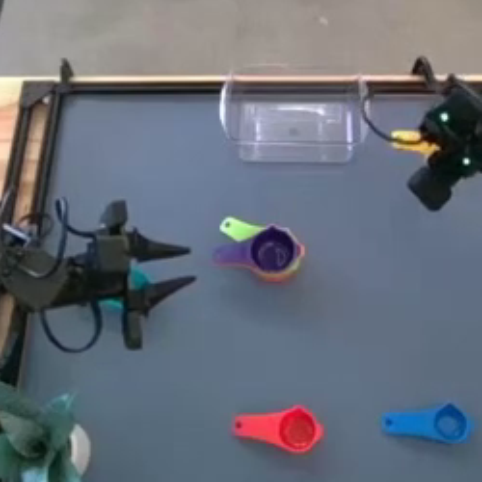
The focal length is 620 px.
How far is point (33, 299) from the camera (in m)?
0.649
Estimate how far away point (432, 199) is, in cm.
88.7
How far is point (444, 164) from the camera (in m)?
0.927
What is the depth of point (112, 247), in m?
0.705
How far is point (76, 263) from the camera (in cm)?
74.2
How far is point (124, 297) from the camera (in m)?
0.754
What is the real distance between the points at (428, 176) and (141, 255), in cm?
42.1
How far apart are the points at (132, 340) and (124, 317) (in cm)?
2.9
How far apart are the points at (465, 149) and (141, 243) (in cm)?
46.4
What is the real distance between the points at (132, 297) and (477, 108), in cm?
49.7
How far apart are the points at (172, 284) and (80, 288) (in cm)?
11.1
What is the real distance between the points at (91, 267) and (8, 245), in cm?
10.4
